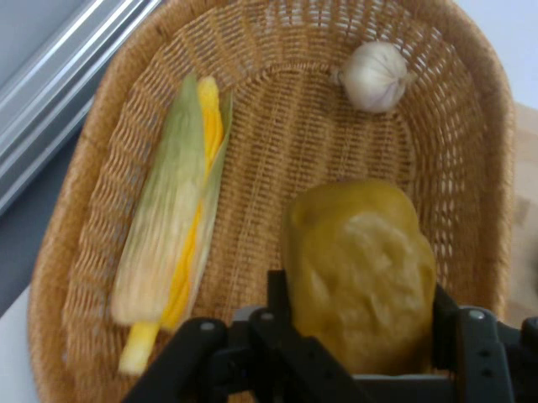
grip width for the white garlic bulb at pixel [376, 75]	4.5 cm
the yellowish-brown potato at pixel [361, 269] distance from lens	14.2 cm
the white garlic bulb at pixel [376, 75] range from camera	34.0 cm
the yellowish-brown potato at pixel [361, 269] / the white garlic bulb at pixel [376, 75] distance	22.8 cm
